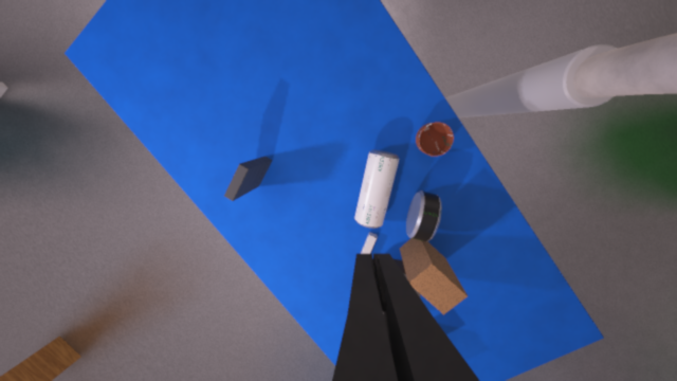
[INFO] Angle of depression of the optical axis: 75 degrees
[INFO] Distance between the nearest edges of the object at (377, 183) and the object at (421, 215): 4.4 centimetres
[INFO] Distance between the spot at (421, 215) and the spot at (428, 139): 14.2 centimetres
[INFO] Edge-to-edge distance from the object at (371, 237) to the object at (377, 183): 2.8 centimetres
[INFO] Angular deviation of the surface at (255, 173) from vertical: 0 degrees
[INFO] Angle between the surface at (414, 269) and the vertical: 0 degrees
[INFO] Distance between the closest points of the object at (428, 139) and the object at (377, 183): 3.8 centimetres
